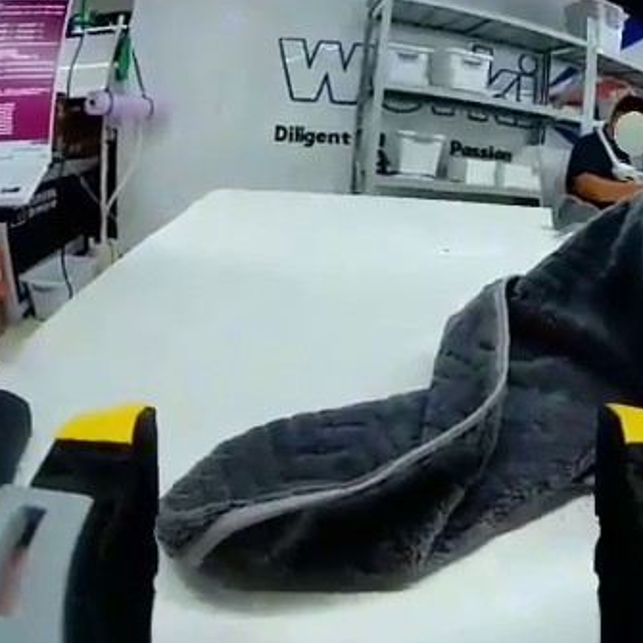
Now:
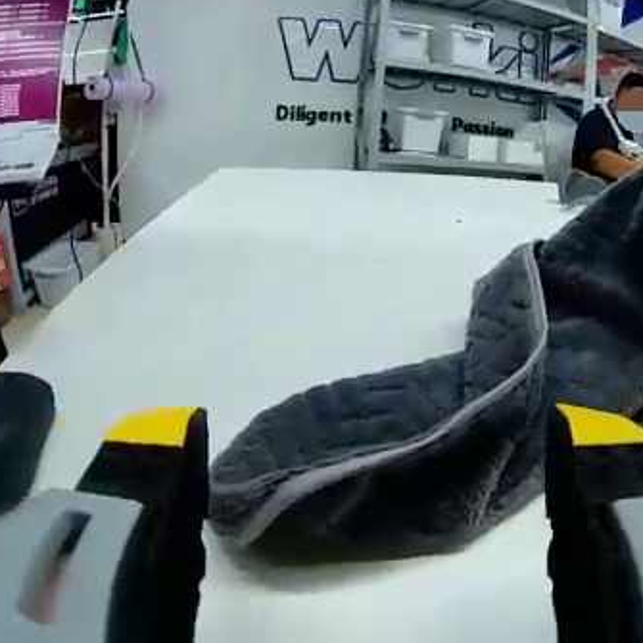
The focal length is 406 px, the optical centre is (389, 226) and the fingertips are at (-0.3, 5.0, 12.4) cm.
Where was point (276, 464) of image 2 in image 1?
[229, 494]
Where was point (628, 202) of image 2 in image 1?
[608, 237]
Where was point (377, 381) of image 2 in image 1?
[338, 416]
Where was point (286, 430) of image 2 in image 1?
[244, 462]
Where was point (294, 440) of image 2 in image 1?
[251, 472]
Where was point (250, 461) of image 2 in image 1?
[205, 490]
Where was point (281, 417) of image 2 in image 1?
[240, 448]
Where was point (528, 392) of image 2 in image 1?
[481, 437]
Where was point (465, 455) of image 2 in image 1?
[407, 499]
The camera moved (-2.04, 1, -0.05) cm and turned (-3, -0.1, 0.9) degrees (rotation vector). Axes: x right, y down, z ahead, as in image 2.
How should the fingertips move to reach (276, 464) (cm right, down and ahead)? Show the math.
Match in image 1: (229, 494)
Lens distortion: too large to triangulate
Depth ~ 14.5 cm
Right of the camera ~ -4.8 cm
Down from the camera ~ 10.0 cm
From the fingertips = (right, down, depth) - fingertips = (-4.8, 10.0, 14.5) - (-0.3, 5.0, 12.4) = (-4.5, 5.0, 2.1) cm
Between the fingers? no
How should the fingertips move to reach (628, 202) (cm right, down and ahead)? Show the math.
Match in image 1: (608, 237)
Lens distortion: too large to triangulate
Depth ~ 26.7 cm
Right of the camera ~ 18.0 cm
Down from the camera ~ -1.8 cm
From the fingertips = (right, down, depth) - fingertips = (18.0, -1.8, 26.7) - (-0.3, 5.0, 12.4) = (18.3, -6.8, 14.3) cm
Between the fingers? no
